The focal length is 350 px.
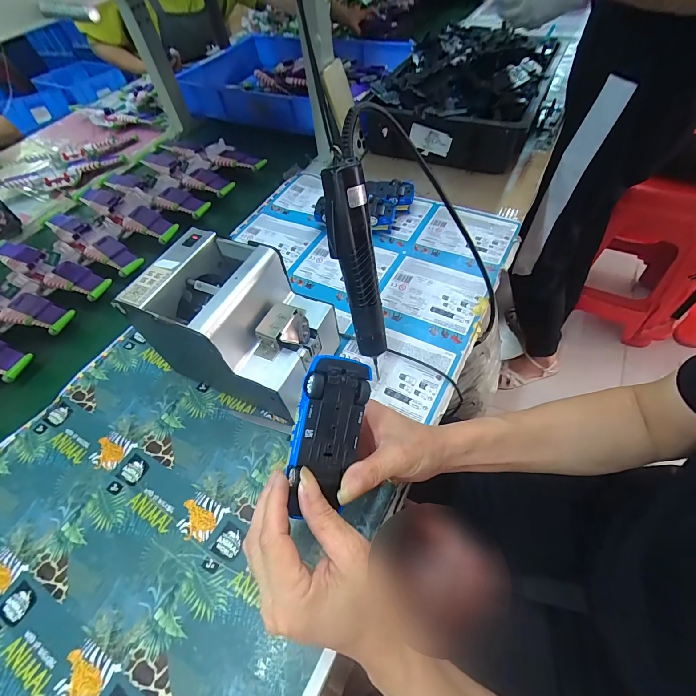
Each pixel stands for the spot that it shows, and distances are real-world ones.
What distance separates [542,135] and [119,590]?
37.94 inches

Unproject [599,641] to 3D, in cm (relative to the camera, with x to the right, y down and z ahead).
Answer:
(24.1, 28.2, 33.8)

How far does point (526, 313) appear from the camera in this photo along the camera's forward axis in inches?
41.45

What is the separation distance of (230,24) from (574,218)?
1.998m

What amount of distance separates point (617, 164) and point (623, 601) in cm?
74.0

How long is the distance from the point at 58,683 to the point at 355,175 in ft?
1.643

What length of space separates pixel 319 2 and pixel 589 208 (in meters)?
0.702

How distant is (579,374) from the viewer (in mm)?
1429

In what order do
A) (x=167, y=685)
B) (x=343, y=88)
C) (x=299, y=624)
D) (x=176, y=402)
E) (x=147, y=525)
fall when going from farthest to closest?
(x=343, y=88), (x=176, y=402), (x=147, y=525), (x=167, y=685), (x=299, y=624)

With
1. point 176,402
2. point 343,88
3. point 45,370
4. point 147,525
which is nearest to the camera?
point 147,525

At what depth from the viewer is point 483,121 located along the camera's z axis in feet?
1.977

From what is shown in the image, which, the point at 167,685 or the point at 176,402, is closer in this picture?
the point at 167,685

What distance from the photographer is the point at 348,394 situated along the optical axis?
282 mm

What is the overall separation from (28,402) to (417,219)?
66.1cm

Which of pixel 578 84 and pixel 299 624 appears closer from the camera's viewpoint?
pixel 299 624

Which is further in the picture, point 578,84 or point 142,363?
point 578,84

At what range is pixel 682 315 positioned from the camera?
114.5 cm

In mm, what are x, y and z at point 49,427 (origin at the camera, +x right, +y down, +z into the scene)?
(-373, 99, 442)

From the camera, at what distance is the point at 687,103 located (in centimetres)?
61.3

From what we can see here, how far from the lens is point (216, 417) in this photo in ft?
1.405

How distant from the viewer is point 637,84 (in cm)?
56.7

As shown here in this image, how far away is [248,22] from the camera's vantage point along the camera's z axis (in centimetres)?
166.2

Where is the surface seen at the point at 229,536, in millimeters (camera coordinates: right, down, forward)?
(-117, 188, 351)
